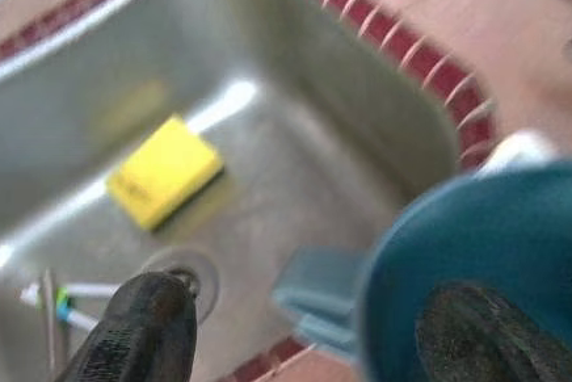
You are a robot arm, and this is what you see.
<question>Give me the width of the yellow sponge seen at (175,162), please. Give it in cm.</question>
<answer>Somewhere near 9.2 cm.</answer>
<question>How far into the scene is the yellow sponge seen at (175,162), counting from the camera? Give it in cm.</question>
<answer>Roughly 46.8 cm from the viewpoint.</answer>
